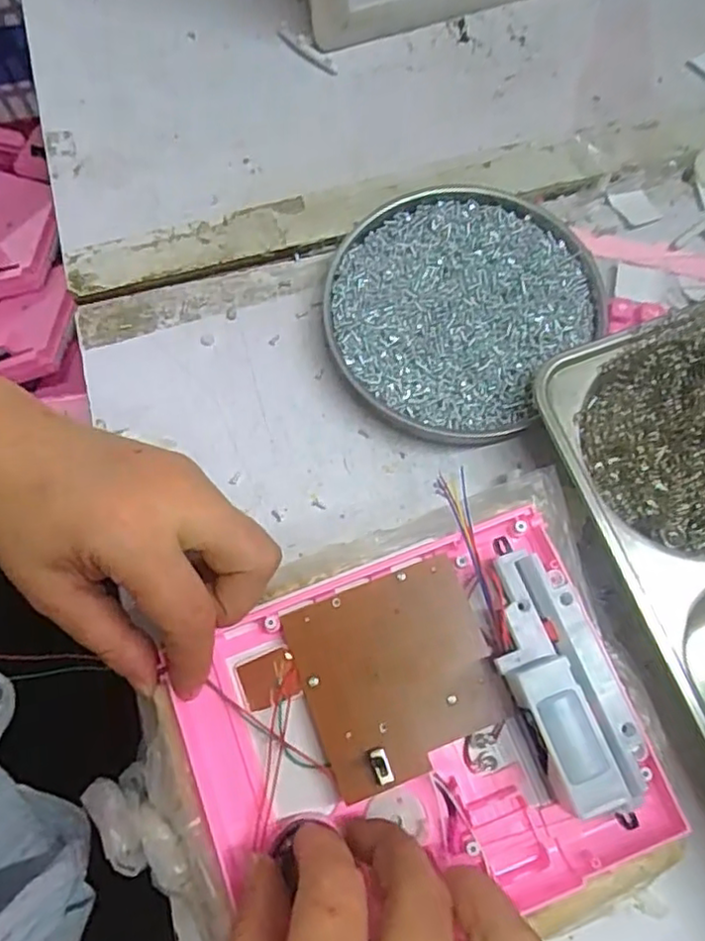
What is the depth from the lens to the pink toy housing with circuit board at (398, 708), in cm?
24.3
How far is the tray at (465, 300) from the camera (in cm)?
33.5
